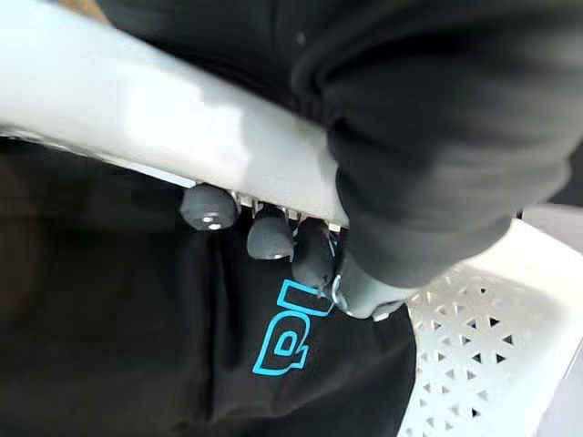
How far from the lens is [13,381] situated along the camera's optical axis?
0.105 meters

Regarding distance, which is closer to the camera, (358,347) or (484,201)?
(484,201)

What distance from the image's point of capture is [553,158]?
0.047 meters

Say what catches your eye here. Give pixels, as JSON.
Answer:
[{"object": "black garment", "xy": [164, 346]}]

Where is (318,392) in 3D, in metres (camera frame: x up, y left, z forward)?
(-0.089, -0.012, 0.161)

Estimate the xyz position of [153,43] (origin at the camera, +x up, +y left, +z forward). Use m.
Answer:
(0.043, 0.032, 0.064)

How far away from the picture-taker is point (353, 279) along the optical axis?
0.091m

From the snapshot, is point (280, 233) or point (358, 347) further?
point (358, 347)

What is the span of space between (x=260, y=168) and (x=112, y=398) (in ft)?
0.377

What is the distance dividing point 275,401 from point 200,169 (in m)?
0.129

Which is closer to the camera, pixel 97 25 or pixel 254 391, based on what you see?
pixel 97 25

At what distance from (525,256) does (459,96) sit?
0.284 feet

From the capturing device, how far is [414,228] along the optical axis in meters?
0.062

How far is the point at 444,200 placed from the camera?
5.3 centimetres

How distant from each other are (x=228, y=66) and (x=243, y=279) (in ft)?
0.336

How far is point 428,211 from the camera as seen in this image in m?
0.056

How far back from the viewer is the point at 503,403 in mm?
141

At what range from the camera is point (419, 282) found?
78 mm
